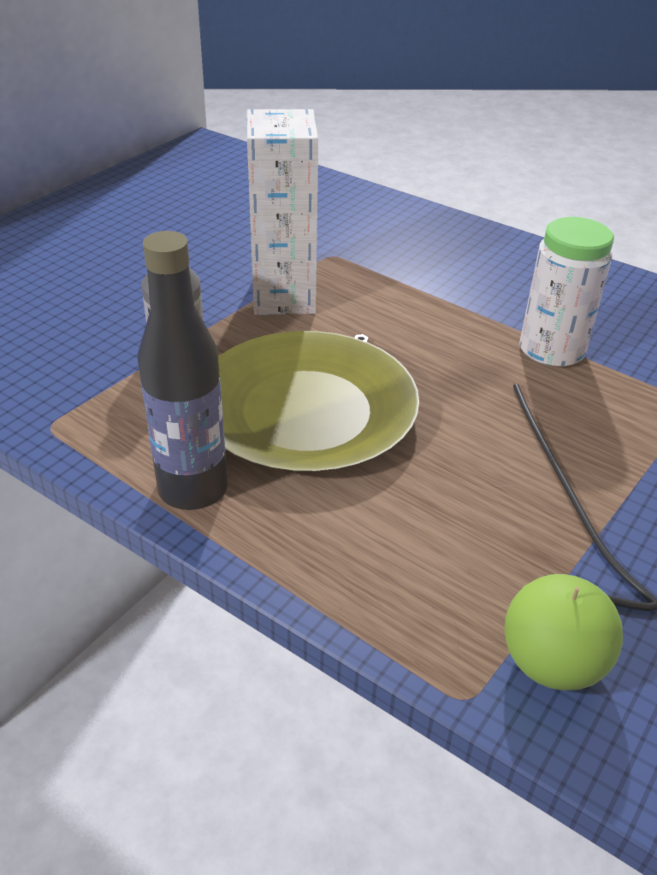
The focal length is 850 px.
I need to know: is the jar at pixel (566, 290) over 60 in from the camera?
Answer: no
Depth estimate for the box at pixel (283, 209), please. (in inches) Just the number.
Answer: 34
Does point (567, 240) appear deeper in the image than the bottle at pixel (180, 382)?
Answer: yes
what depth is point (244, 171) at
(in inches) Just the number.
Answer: 48
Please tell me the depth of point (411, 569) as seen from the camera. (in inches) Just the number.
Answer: 26
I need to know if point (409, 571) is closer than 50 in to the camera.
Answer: yes
